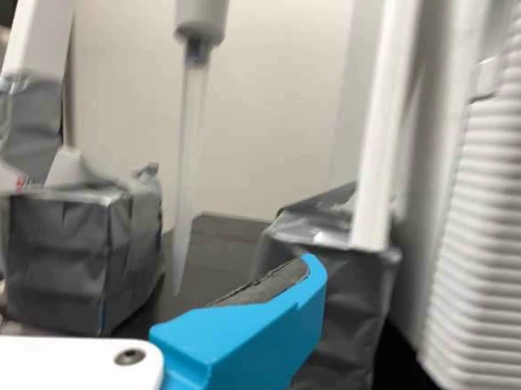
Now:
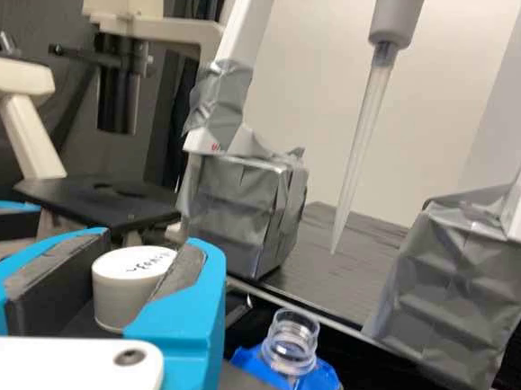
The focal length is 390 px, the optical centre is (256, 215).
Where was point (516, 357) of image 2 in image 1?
[392, 360]
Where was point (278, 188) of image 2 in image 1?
[111, 222]
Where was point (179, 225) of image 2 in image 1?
[3, 284]
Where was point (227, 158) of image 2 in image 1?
[42, 194]
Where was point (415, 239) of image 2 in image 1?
[262, 262]
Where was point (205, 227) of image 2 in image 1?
[29, 285]
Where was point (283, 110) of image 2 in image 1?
[152, 121]
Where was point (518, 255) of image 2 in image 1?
[364, 263]
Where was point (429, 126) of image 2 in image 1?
[298, 122]
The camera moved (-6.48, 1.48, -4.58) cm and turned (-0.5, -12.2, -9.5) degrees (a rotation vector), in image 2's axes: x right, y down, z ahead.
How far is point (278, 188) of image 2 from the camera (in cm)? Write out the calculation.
In image 1: (111, 222)
Lens distortion: small
With the camera's turn undone = (111, 222) rotated by (0.5, 12.2, 9.5) degrees = (201, 202)
Disparity in x = 201 - 278 = -77 px
Pixels from centre = 201 - 256 = -55 px
Depth = (focal length * move right - pixels from centre * move ahead) / disparity = (390 * (-6.48) - (-55) * (-4.58)) / (-77) = (-2527.2 - 251.9) / (-77) = -2779.1 / (-77) = 36.1 cm
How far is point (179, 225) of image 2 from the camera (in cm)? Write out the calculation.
In image 1: (3, 284)
Lens distortion: too large to triangulate
Depth: about 44.4 cm
